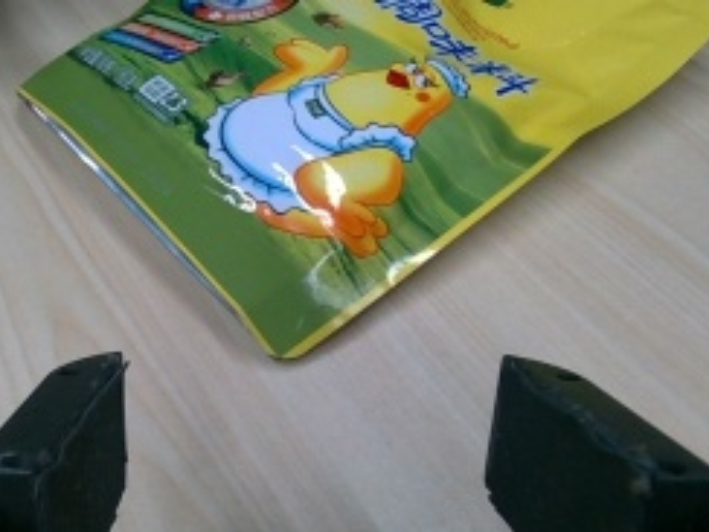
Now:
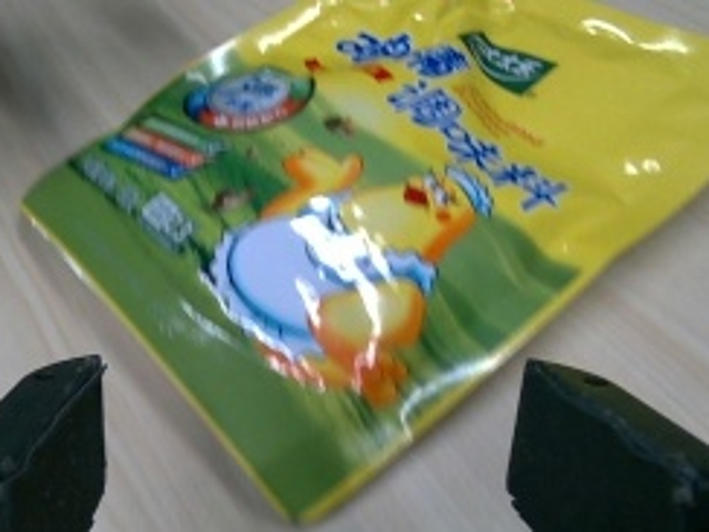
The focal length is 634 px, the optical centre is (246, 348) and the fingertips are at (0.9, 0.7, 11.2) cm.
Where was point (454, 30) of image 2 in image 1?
out of view
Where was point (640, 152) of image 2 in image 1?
[607, 53]
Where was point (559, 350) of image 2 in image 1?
[527, 224]
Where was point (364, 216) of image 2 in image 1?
[349, 94]
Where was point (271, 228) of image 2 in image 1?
[263, 102]
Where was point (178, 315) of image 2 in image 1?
[172, 177]
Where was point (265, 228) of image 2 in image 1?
[257, 101]
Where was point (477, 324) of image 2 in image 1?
[452, 191]
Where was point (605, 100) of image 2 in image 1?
[576, 10]
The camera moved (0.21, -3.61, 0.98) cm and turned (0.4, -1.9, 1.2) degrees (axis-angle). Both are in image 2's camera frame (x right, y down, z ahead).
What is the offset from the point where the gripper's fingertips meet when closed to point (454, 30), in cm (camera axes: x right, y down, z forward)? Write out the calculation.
Match in image 1: out of view, so can't triangulate
Estimated depth ≈ 22.1 cm
Right of the camera = (x - centre x) · depth / focal length = (454 - 246) · 22.1 / 634 = 7.3 cm
Down from the camera = (y - centre y) · depth / focal length = (30 - 348) · 22.1 / 634 = -11.1 cm
From the fingertips = (right, down, depth) - fingertips = (7.3, -11.1, 22.1) - (0.9, 0.7, 11.2) = (6.4, -11.8, 10.9) cm
Between the fingers? no
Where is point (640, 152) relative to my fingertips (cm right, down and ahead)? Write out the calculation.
Match in image 1: (607, 53)
Lens distortion: small
With the camera's turn undone = (607, 53) rotated by (-0.4, 1.9, -1.2) degrees = (628, 45)
Shift in y = 45 - 152 = -107 px
Pixels from centre = 45 - 348 = -303 px
Depth = (focal length · move down - pixels from centre · move ahead) / shift = (634 · (-3.61) - (-303) · 0.98) / (-107) = (-2288.74 - (-296.94)) / (-107) = -1991.8 / (-107) = 18.6 cm
Right of the camera = (x - centre x) · depth / focal length = (640 - 246) · 18.6 / 634 = 11.6 cm
Down from the camera = (y - centre y) · depth / focal length = (152 - 348) · 18.6 / 634 = -5.8 cm
From the fingertips = (right, down, depth) - fingertips = (11.6, -5.8, 18.6) - (0.9, 0.7, 11.2) = (10.7, -6.5, 7.4) cm
Between the fingers? no
